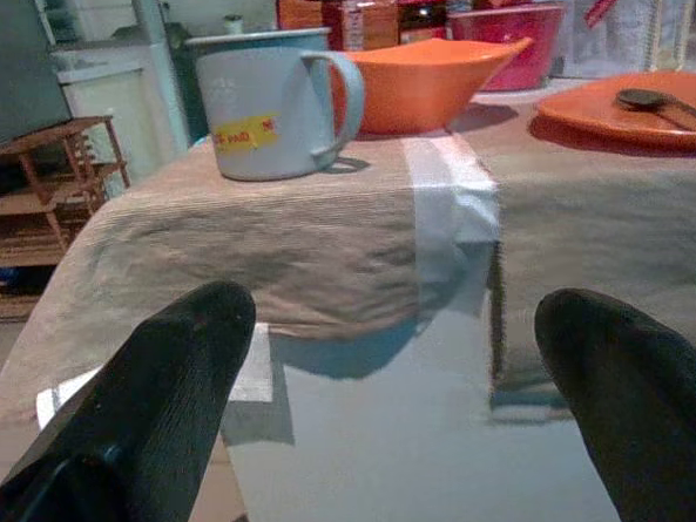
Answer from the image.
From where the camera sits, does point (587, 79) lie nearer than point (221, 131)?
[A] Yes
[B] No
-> B
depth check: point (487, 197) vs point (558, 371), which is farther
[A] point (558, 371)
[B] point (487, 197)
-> B
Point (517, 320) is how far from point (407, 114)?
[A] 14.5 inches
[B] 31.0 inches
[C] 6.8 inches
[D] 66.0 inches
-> C
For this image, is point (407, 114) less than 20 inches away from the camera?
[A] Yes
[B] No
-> A
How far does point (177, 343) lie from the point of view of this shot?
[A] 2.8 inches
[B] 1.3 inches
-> A
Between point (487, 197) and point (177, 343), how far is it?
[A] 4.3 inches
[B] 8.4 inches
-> B
